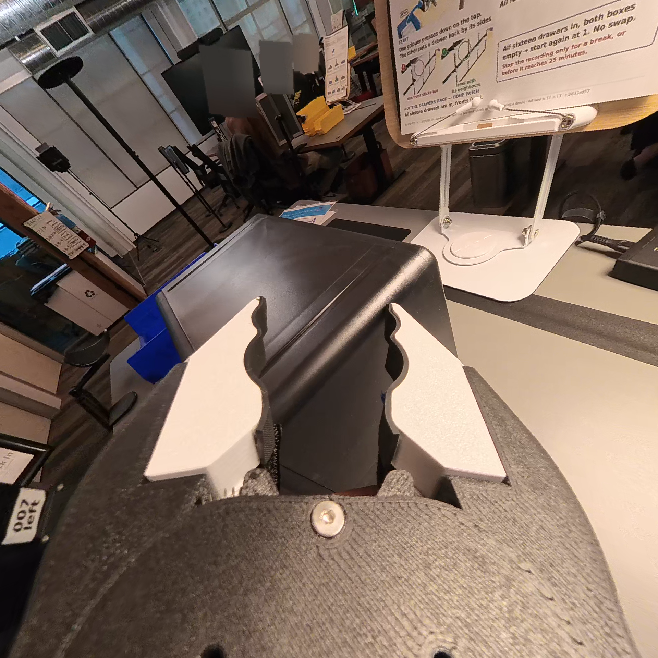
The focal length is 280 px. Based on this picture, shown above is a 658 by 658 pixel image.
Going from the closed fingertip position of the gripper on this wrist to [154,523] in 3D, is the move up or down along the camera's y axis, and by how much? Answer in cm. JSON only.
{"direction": "down", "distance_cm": 5.2}

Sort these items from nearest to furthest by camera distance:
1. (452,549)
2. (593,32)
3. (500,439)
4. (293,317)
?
(452,549) → (500,439) → (293,317) → (593,32)

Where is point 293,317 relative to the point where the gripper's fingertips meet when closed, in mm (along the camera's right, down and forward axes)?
(-21, 8, 20)

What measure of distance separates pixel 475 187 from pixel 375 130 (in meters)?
2.963

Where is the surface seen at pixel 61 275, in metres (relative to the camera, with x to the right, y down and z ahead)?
(-2.993, -0.601, 3.093)

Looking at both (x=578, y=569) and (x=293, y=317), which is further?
(x=293, y=317)

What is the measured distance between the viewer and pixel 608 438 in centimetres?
23.7

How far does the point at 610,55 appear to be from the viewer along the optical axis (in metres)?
0.238

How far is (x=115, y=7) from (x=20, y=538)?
24.517 feet

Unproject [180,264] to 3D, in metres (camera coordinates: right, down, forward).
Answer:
(-2.147, -0.926, 3.980)

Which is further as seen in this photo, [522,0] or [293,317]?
[522,0]

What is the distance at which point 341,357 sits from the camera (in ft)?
0.482

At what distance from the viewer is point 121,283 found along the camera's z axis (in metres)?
2.523

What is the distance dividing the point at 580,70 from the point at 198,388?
412 millimetres

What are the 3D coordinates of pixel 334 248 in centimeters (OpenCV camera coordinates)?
(0.4, -6.0, 20.6)

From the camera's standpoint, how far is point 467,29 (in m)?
0.302

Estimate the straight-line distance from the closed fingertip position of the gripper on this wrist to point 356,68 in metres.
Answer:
5.539

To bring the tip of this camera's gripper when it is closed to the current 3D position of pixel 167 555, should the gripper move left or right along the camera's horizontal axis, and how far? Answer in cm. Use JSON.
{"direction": "left", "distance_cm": 2.5}

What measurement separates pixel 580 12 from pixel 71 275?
4.302 metres

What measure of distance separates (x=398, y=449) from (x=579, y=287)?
391 millimetres

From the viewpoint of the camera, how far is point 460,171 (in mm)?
2290

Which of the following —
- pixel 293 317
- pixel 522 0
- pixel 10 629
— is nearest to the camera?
pixel 293 317

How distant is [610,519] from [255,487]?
0.968 feet

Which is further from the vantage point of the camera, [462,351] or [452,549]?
[462,351]

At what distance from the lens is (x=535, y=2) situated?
254 mm

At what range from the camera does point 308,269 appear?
20.3 centimetres

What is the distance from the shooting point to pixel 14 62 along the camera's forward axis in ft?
14.190
